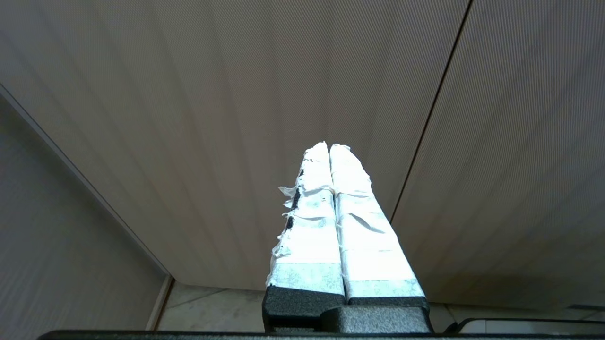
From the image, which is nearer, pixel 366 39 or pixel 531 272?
pixel 366 39

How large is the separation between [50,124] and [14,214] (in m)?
0.13

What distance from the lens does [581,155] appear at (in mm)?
319

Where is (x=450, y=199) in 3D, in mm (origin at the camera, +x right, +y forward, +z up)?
(185, 391, -32)

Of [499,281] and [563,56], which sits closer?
[563,56]

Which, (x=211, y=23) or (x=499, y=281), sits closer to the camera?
(x=211, y=23)

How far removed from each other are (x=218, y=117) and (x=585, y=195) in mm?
437

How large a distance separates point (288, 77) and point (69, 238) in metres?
0.43

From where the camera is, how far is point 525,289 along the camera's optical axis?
59.1 centimetres

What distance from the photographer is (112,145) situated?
358 millimetres

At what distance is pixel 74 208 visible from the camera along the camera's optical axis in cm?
46.5

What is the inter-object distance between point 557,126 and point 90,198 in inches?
24.67

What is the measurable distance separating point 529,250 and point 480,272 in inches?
3.82

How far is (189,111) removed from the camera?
308 mm

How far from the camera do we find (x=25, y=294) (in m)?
0.39

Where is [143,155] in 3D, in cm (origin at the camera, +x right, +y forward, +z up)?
(-19.2, 36.7, 2.3)

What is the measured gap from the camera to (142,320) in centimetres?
66.0

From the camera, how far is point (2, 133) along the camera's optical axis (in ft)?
1.17

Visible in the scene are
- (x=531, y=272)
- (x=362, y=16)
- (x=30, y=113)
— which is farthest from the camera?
(x=531, y=272)

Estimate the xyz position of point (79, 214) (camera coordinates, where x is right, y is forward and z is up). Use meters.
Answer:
(-0.350, 0.474, -0.062)

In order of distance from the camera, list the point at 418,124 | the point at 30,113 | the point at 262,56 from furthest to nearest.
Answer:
1. the point at 30,113
2. the point at 418,124
3. the point at 262,56

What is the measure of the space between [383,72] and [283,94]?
0.294ft

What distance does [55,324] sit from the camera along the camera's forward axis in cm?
44.2
